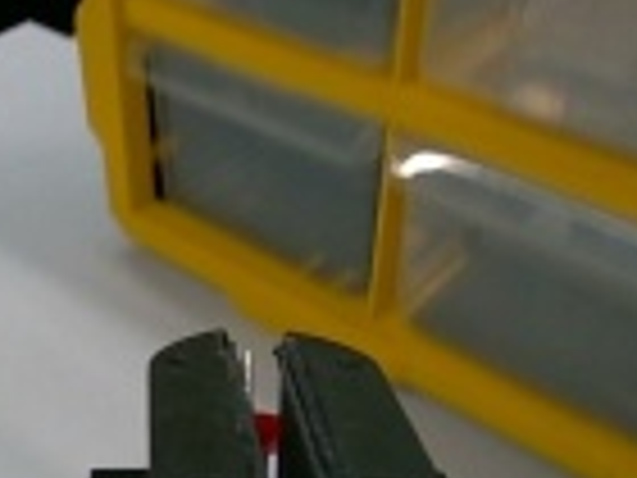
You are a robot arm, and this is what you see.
The point at [29, 202] lies at roughly 0.477 m from the camera.
Looking through the camera, the point at [384, 93] is about 0.322 m away.
The depth at the point at [571, 384] is 0.338 m.
Weighing the point at [270, 75] against the point at [88, 243] for camera distance, the nearer is the point at [270, 75].
Relative to the camera, the point at [70, 448] sits at a depth of 0.348 m.
